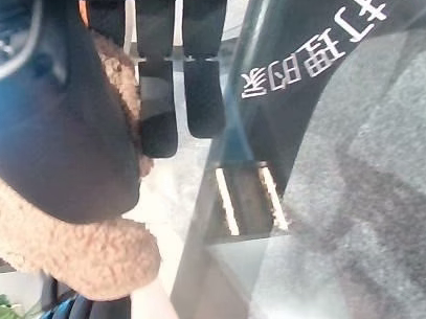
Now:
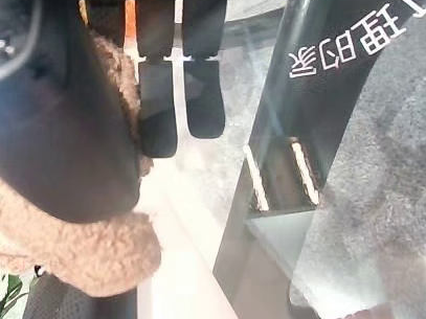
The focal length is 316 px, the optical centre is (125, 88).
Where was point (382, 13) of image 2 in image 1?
[323, 37]
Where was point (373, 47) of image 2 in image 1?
[315, 70]
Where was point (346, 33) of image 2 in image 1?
[292, 56]
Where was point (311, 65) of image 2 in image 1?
[261, 85]
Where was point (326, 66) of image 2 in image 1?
[274, 87]
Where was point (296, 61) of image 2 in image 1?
[248, 81]
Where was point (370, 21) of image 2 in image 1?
[313, 45]
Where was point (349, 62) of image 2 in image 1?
[294, 83]
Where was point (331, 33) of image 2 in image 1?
[279, 56]
